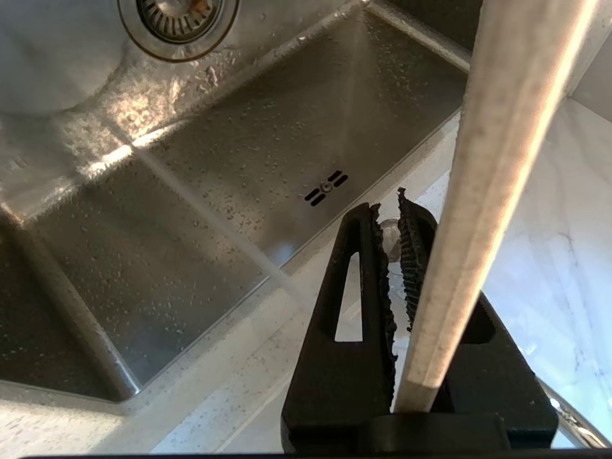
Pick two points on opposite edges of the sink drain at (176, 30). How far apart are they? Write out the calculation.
Actual size ≈ 10.0 cm
Edges: (126, 30), (228, 30)
Size in pixels = 228 - 126 = 102 px
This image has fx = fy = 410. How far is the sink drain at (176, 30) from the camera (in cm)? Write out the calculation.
Distance = focal length * actual size / size in pixels = 410 * 10.0 / 102 = 40.2 cm
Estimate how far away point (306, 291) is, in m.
0.404
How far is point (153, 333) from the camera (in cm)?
34.7
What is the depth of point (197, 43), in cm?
40.5
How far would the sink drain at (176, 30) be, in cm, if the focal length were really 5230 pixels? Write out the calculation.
Distance = focal length * actual size / size in pixels = 5230 * 10.0 / 102 = 512.7 cm
